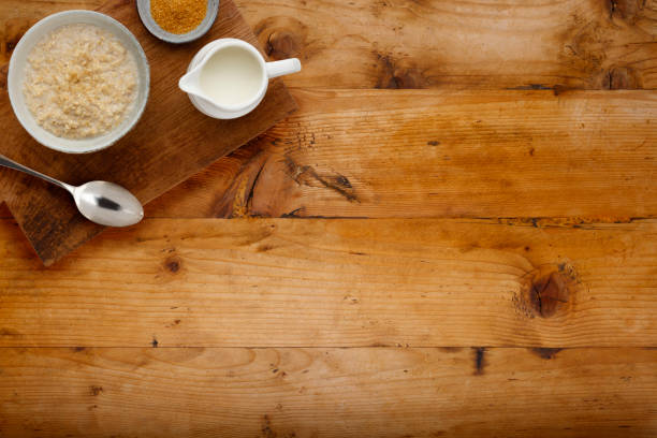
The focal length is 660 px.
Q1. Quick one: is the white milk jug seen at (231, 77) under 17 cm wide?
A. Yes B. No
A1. A.

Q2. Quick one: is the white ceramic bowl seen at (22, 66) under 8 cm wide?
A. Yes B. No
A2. B.

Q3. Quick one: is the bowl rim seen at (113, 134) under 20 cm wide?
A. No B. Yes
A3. B.

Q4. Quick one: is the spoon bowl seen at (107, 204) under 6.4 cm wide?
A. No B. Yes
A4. B.

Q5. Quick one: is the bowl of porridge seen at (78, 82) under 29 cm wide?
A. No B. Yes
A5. B.

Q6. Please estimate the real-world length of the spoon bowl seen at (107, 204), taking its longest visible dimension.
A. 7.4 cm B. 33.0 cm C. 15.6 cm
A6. A.

